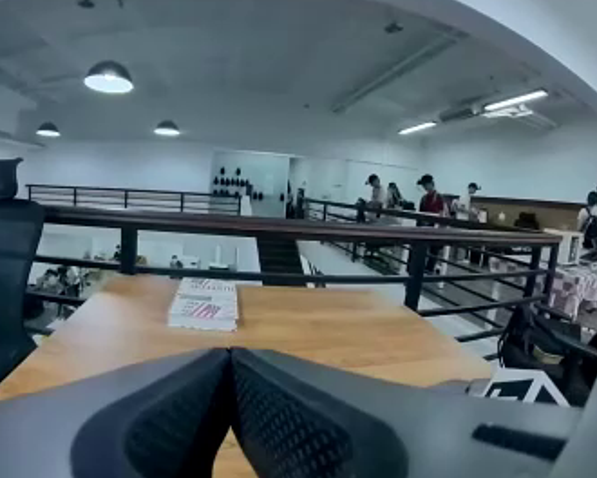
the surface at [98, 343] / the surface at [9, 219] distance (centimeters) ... 66.5
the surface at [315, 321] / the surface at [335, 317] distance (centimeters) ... 7.5
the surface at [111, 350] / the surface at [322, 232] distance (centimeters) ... 88.8
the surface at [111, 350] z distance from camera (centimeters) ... 46.1
